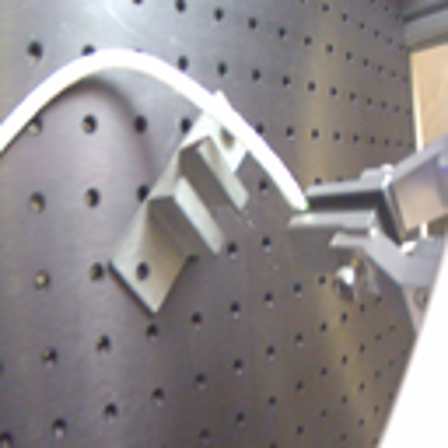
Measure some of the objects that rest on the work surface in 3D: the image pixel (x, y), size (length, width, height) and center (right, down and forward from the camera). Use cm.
gray metal bracket: [176, 222]; [8.0, 3.1, 2.9]; [-1.4, -0.8, 16.9] cm

